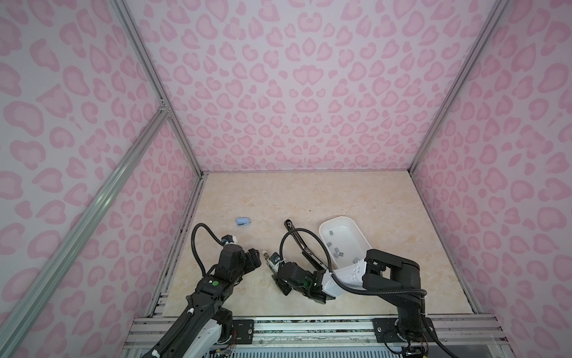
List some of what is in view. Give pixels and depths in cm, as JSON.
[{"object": "blue small stapler", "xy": [241, 222], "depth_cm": 100.4}, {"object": "aluminium base rail", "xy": [268, 331], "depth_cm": 75.9}]
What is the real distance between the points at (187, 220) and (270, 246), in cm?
43.3
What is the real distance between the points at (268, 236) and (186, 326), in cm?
53.4
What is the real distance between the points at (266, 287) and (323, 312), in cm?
22.5
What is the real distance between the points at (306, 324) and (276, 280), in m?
0.180
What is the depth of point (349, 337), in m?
0.739
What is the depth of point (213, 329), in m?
0.610
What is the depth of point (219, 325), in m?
0.628
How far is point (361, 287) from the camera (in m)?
0.530
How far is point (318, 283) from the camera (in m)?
0.658
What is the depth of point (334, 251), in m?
0.931
